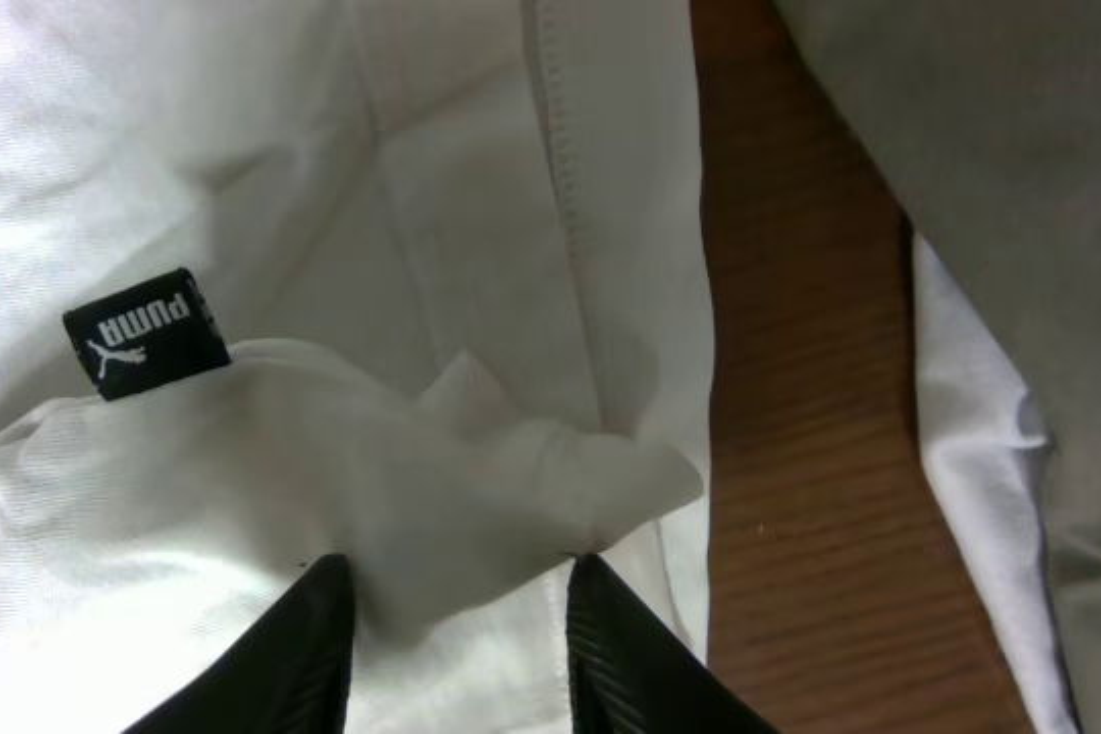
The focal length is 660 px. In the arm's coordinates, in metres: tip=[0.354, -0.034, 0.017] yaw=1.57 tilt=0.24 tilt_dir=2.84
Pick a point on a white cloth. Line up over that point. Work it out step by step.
White cloth: at (985, 437)
Going straight down, the gripper lands at: (451, 533)
Offset right in the picture ≈ 0.092 m
Offset up in the picture ≈ 0.019 m
Picture right, in the arm's axes = (cos(yaw), sin(yaw)) = (cos(1.57), sin(1.57)) = (0.001, 1.000)
Picture up, in the arm's axes = (-sin(yaw), cos(yaw)) = (-1.000, 0.001)
Move = offset right × picture right + offset up × picture up = 0.092 × (0.001, 1.000) + 0.019 × (-1.000, 0.001) = (-0.019, 0.092) m
Target = tip + move = (0.354, -0.034) + (-0.019, 0.092) = (0.335, 0.058) m
Length of the move = √((-0.019)² + 0.092²) = 0.094 m
Lined up already (within 0.02 m)? 0.094 ≥ 0.02, so no
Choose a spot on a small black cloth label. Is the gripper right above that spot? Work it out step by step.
Small black cloth label: at (147, 339)
Going straight down, the gripper lands at: (451, 533)
Offset right in the picture ≈ -0.050 m
Offset up in the picture ≈ 0.036 m
Picture right, in the arm's axes = (cos(yaw), sin(yaw)) = (cos(1.57), sin(1.57)) = (0.001, 1.000)
Picture up, in the arm's axes = (-sin(yaw), cos(yaw)) = (-1.000, 0.001)
Move = offset right × picture right + offset up × picture up = -0.050 × (0.001, 1.000) + 0.036 × (-1.000, 0.001) = (-0.036, -0.050) m
Target = tip + move = (0.354, -0.034) + (-0.036, -0.050) = (0.318, -0.084) m
Length of the move = √((-0.036)² + (-0.050)²) = 0.062 m
Lined up (within 0.02 m)? 0.062 ≥ 0.02, so no
